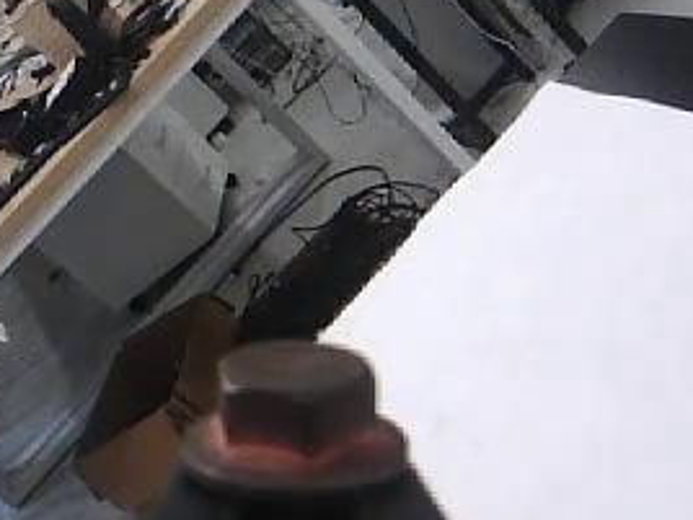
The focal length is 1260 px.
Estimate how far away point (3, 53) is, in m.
3.087
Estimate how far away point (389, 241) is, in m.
2.183
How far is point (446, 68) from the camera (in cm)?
270.1
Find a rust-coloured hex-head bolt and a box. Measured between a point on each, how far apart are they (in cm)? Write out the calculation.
Rust-coloured hex-head bolt: pixel (296, 425), depth ≈ 10.4 cm
Box: pixel (164, 373), depth ≈ 243.5 cm
Gap in the image plane ≈ 41.0 cm
Depth gap = 243.5 - 10.4 = 233.1 cm
Straight-line distance = √(gap in the image plane² + depth gap²) = √(41.0² + 233.1²) = 236.7 cm
